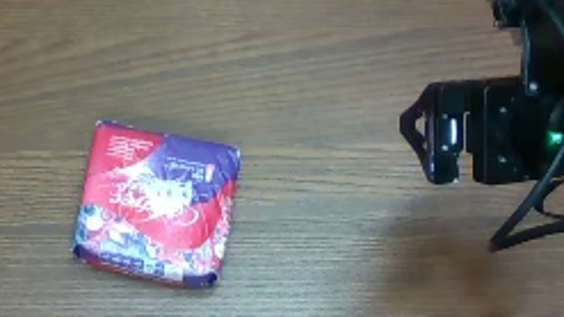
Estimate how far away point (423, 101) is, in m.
0.686
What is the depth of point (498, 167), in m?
0.664
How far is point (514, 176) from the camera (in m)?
0.669
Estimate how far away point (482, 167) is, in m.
0.661
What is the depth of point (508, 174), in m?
0.667
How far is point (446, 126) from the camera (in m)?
0.672
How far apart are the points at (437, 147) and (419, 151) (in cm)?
4.1
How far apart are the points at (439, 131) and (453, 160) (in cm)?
2.6
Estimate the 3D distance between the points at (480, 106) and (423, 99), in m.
0.041
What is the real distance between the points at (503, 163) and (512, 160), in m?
0.007
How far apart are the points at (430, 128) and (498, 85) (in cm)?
5.0
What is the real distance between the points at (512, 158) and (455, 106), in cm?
4.9
